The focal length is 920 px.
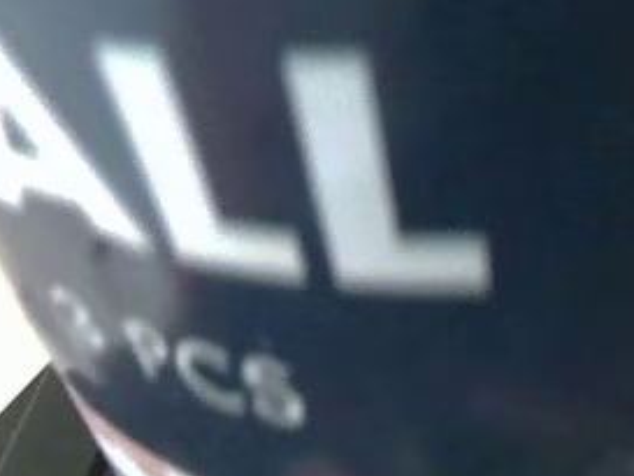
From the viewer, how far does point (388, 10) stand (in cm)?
3.8

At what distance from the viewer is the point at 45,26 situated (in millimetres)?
45

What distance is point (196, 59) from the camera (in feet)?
0.138

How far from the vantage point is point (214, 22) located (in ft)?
0.133

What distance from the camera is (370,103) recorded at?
4.0cm

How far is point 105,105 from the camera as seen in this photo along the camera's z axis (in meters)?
0.046
